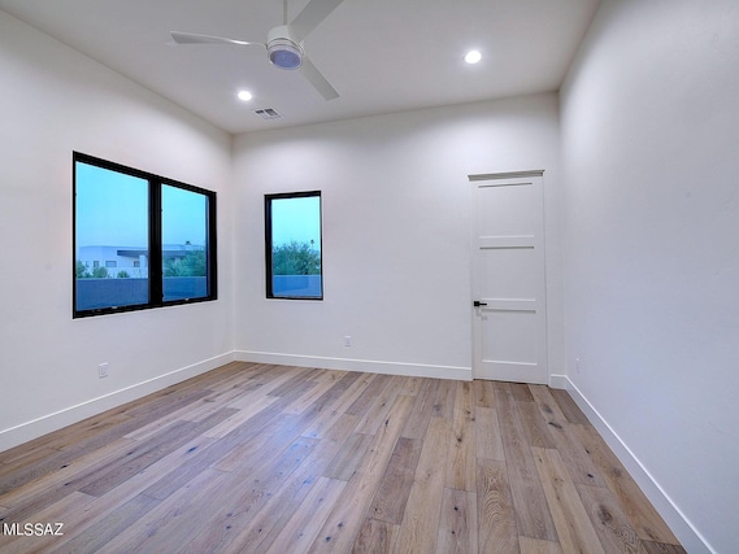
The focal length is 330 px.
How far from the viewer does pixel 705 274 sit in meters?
1.36

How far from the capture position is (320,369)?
13.8ft

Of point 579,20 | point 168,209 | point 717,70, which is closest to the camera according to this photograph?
point 717,70

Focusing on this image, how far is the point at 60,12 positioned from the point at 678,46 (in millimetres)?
3769

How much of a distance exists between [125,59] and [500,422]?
14.7 ft

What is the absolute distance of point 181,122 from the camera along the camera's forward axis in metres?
3.79

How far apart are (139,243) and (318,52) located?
2.55 metres

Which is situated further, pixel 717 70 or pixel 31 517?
pixel 31 517

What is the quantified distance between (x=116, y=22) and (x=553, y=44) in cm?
342

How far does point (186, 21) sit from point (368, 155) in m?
2.13

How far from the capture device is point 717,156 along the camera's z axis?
1.29 metres

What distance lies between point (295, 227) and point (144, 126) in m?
1.88

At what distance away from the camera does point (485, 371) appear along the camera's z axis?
3.80 metres

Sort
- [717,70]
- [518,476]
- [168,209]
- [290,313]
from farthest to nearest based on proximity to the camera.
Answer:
[290,313] > [168,209] > [518,476] > [717,70]

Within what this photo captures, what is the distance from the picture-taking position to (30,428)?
8.11 ft

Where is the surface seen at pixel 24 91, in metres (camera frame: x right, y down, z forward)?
(-2.56, -1.37, 2.46)

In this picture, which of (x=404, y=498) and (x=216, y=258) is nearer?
(x=404, y=498)

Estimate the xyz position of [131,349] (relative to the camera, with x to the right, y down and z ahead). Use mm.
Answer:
(-2310, 707, 3237)

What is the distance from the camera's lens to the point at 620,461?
213 centimetres

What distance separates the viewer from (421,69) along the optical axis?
3107 mm

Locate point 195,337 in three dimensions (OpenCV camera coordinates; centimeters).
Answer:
(-208, 73, 398)

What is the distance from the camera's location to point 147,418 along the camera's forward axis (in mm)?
2849

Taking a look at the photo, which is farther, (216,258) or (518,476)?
(216,258)
